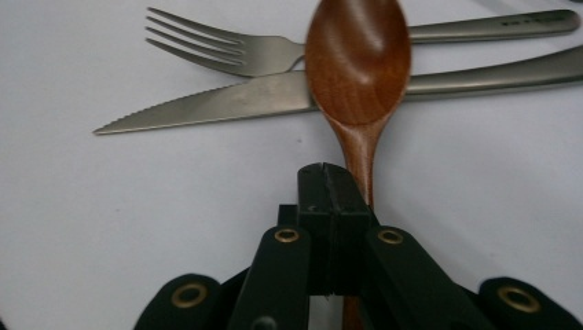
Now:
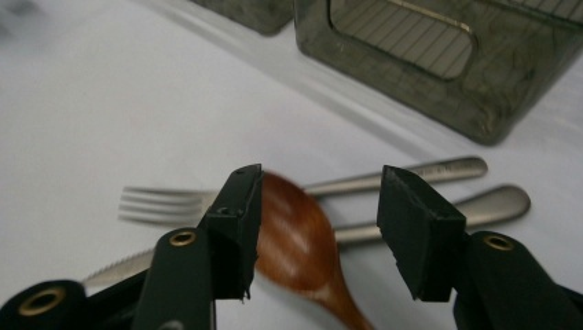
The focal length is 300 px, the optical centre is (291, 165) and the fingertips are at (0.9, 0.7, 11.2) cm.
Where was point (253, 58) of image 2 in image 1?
out of view
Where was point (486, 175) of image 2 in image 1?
[577, 30]
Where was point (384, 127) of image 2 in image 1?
out of view
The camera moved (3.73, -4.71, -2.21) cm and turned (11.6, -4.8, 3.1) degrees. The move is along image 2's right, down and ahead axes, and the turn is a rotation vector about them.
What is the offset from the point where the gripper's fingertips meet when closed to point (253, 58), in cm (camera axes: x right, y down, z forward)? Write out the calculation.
In image 1: out of view, so can't triangulate
Depth ≈ 23.0 cm
Right of the camera = (x - centre x) · depth / focal length = (253 - 291) · 23.0 / 300 = -2.9 cm
Down from the camera = (y - centre y) · depth / focal length = (58 - 165) · 23.0 / 300 = -8.2 cm
Offset = (right, down, depth) - fingertips = (-2.9, -8.2, 23.0) - (0.9, 0.7, 11.2) = (-3.8, -8.9, 11.8) cm
Between the fingers? no
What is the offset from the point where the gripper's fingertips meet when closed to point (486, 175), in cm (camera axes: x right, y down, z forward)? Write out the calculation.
In image 1: (577, 30)
Lens distortion: small
Corrected for the turn = (577, 30) rotated by (-11.6, 4.8, -3.1) degrees = (598, 74)
Shift in x = 598 - 486 = 112 px
Pixels from centre = 598 - 291 = 307 px
Depth = (focal length · move right - pixels from centre · move ahead) / shift = (300 · 3.73 - 307 · (-2.21)) / 112 = (1119 - (-678.47)) / 112 = 1797.47 / 112 = 16.0 cm
Right of the camera = (x - centre x) · depth / focal length = (486 - 291) · 16.0 / 300 = 10.4 cm
Down from the camera = (y - centre y) · depth / focal length = (175 - 165) · 16.0 / 300 = 0.5 cm
Offset = (right, down, depth) - fingertips = (10.4, 0.5, 16.0) - (0.9, 0.7, 11.2) = (9.5, -0.2, 4.8) cm
Between the fingers? no
